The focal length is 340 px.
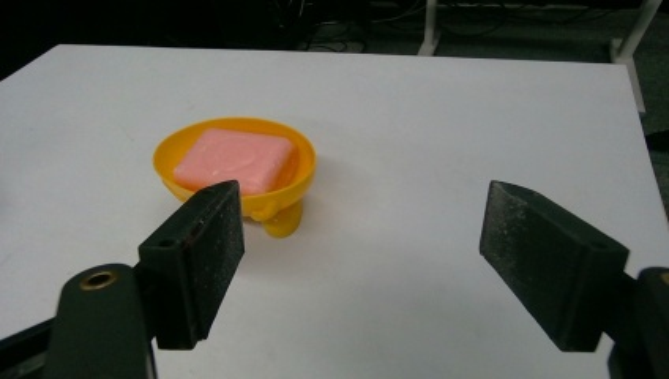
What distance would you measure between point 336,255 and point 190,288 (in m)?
0.172

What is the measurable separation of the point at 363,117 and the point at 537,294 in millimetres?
265

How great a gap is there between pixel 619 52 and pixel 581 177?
1460 millimetres

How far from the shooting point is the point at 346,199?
10.48 inches

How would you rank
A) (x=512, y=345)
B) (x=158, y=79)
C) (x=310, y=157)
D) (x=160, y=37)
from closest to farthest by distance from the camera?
1. (x=512, y=345)
2. (x=310, y=157)
3. (x=158, y=79)
4. (x=160, y=37)

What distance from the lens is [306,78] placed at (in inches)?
15.16

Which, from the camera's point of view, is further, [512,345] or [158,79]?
[158,79]

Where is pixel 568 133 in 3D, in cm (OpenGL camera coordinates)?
(19.1, 4.6, -27.5)

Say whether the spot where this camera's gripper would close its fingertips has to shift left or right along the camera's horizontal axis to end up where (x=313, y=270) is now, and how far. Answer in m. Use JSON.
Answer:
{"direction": "left", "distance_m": 0.022}

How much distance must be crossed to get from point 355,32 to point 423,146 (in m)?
1.612

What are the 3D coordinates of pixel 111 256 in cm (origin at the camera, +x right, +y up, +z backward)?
(-17.4, -5.2, -26.6)

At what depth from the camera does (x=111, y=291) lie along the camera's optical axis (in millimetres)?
61

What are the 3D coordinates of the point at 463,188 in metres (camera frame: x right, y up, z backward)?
(0.098, 0.001, -0.256)

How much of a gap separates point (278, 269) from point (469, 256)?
0.419 feet

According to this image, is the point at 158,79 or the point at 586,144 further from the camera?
the point at 158,79

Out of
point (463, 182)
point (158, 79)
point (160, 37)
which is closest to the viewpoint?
point (463, 182)

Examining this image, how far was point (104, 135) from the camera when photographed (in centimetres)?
37.5

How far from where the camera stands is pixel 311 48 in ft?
5.494

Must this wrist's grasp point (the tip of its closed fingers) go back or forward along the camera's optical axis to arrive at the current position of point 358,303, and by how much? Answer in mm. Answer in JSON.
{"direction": "forward", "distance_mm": 101}

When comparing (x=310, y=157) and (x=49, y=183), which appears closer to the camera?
(x=310, y=157)

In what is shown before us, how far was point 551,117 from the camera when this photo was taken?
0.947 ft

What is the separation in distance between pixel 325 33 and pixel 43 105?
1.513 metres

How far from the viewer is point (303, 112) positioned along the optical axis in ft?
1.132

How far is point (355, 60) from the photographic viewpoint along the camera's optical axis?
0.392 meters

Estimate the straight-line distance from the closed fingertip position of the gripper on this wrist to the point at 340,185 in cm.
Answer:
16.5

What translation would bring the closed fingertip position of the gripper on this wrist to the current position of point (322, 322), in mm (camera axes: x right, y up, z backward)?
(-15, -73, -97)

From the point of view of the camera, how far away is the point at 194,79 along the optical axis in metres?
0.422
